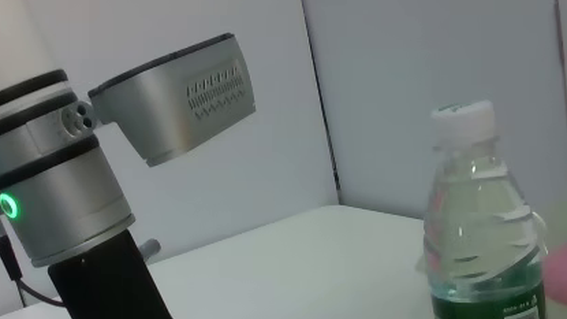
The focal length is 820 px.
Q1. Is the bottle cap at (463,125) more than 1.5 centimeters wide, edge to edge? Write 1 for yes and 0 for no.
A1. 1

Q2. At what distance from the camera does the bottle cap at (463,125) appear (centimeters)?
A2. Depth: 41.4 centimeters.

